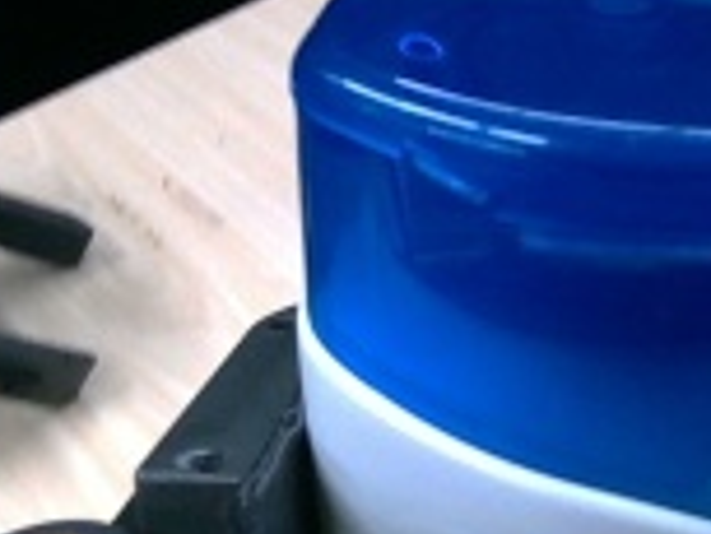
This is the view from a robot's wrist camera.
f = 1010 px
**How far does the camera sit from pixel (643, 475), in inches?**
approx. 2.5 inches

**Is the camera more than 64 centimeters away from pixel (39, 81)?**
yes

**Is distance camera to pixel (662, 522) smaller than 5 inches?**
yes

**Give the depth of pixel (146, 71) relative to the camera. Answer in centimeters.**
approx. 57.9 centimeters

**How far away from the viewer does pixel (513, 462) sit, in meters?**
approx. 0.067 meters

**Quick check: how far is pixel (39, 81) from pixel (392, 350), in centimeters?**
approx. 94.2 centimeters

